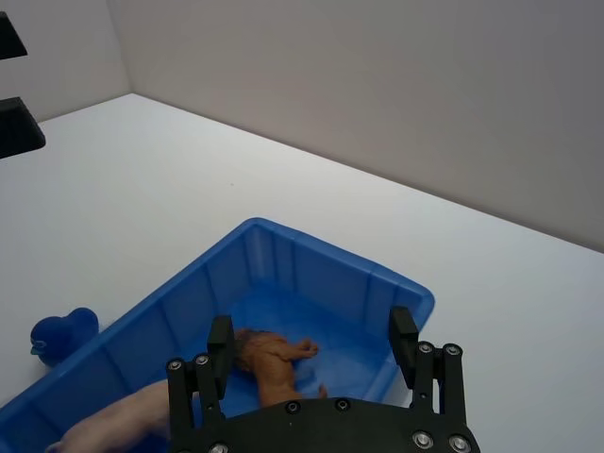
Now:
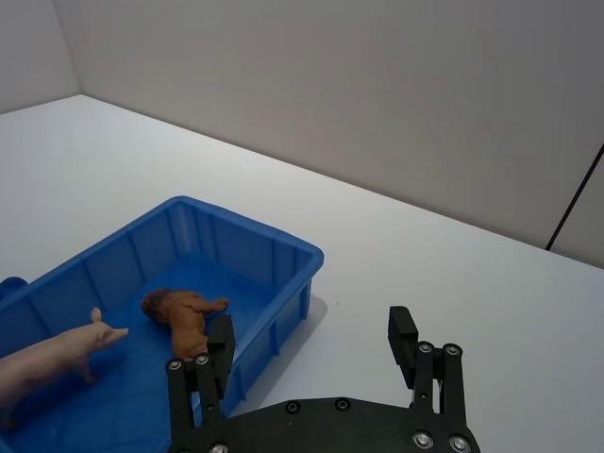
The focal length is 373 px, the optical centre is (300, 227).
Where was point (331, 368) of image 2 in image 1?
hidden
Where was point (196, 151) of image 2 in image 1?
[256, 155]
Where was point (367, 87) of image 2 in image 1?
[460, 86]
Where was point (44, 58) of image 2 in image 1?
[98, 57]
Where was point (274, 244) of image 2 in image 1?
[370, 281]
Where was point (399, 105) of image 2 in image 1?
[500, 107]
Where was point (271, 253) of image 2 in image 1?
[364, 289]
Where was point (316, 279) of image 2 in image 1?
hidden
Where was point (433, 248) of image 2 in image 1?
[541, 276]
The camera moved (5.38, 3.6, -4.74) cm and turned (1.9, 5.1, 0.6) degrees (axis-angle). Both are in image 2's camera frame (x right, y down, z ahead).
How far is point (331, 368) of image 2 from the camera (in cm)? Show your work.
In image 1: hidden, so can't triangulate
Estimated depth ≈ 31.3 cm
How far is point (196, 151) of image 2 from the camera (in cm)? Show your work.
In image 1: (256, 155)
Lens distortion: small
Corrected for the turn = (256, 155) rotated by (-1.9, -5.1, -0.6) degrees = (222, 167)
Parallax in x = 222 - 196 = 26 px
Pixels from centre = 222 - 300 = -78 px
Depth = (focal length · move right - pixels from centre · move ahead) / parallax = (373 · 5.38 - (-78) · (-4.74)) / 26 = (2006.74 - 369.72) / 26 = 1637.02 / 26 = 63.0 cm
